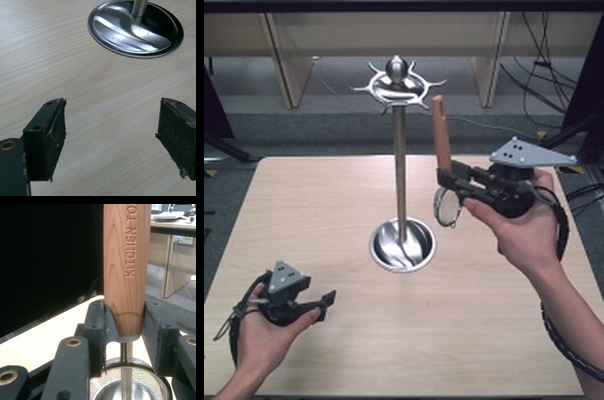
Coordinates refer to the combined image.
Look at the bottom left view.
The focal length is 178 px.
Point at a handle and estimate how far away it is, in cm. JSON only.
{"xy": [126, 265], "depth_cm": 8.9}
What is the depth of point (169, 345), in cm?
7.5
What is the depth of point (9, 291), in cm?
109.7
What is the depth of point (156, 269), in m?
2.618
